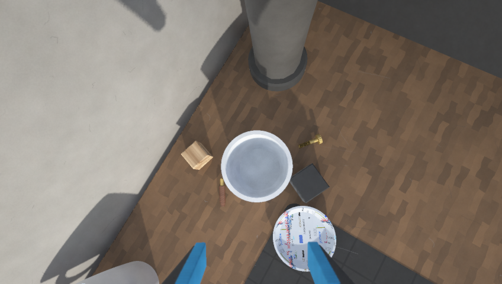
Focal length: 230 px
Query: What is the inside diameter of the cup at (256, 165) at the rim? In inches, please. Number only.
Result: 2.9
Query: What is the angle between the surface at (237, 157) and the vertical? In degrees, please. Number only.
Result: 9
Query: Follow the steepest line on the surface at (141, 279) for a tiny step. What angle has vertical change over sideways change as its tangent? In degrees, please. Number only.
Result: 84
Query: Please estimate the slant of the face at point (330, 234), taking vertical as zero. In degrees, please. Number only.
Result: 36
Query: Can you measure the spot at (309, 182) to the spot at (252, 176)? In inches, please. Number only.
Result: 3.2
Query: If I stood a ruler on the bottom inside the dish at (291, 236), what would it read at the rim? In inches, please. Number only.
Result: 0.4
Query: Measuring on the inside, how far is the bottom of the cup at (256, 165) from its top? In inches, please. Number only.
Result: 2.8
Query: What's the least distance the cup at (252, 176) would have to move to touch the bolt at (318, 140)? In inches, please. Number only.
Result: 1.2
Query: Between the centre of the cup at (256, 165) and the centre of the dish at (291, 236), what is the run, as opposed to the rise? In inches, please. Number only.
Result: 4.3
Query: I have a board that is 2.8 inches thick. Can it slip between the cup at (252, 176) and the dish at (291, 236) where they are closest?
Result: no
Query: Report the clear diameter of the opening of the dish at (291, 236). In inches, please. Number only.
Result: 3.1
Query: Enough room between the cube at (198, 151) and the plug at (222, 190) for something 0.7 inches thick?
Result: yes
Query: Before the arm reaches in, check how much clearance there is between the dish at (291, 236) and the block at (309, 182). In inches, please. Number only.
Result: 0.2
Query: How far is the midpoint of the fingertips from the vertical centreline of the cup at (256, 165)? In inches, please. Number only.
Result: 2.6
